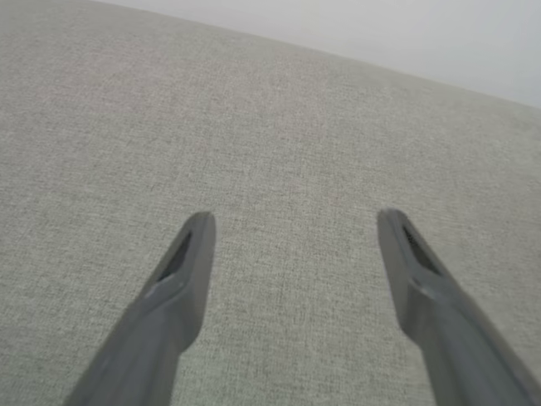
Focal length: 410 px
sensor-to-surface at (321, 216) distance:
239 millimetres.
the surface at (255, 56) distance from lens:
384 millimetres.
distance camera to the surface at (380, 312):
206 millimetres.
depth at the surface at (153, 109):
287 millimetres.
